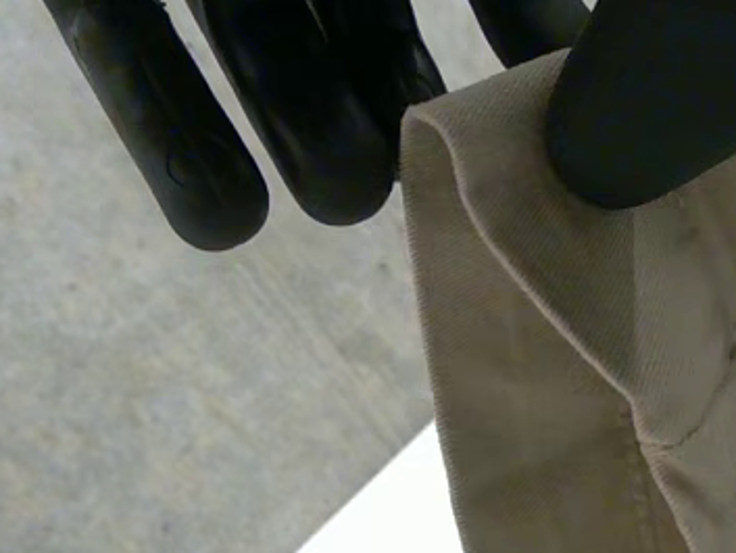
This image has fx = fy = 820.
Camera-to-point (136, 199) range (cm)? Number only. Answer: 74.9
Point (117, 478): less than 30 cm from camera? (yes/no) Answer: no
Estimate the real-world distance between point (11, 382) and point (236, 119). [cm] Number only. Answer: 30.1
